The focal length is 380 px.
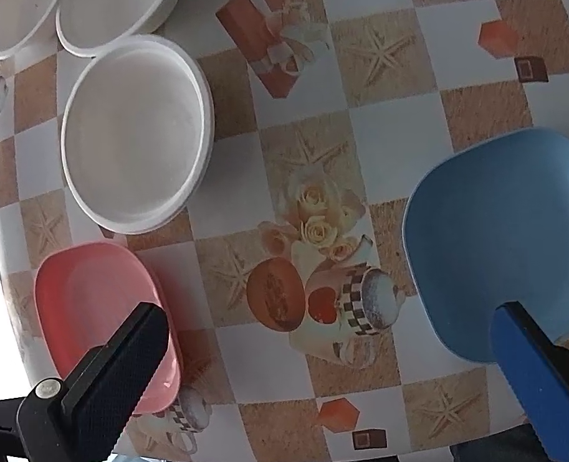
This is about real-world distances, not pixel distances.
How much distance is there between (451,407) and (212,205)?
0.788 ft

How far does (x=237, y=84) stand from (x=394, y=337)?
0.718 feet

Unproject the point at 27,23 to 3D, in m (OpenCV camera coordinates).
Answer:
(-0.289, -0.210, 0.300)

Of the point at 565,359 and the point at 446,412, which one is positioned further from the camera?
the point at 446,412

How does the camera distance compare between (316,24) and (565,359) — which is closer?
(565,359)

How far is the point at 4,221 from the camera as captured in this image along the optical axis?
1.117 feet

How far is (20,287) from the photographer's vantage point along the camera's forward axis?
1.123 feet

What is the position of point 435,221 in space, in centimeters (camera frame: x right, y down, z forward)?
(9.8, -0.5, 23.6)

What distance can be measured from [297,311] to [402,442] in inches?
5.53

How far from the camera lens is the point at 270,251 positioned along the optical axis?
0.276 meters

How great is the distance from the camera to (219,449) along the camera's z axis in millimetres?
305

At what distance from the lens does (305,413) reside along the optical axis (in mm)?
282

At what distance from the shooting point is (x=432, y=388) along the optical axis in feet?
0.843

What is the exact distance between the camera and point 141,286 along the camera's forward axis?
30.2 cm

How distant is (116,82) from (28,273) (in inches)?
8.65

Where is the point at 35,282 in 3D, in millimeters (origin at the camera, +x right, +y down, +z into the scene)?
(-237, 53, 306)

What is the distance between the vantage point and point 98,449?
0.231 feet

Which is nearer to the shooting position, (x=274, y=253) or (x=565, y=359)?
(x=565, y=359)

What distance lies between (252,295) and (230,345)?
47mm

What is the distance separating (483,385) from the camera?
0.811 feet

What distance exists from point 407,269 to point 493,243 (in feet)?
0.209
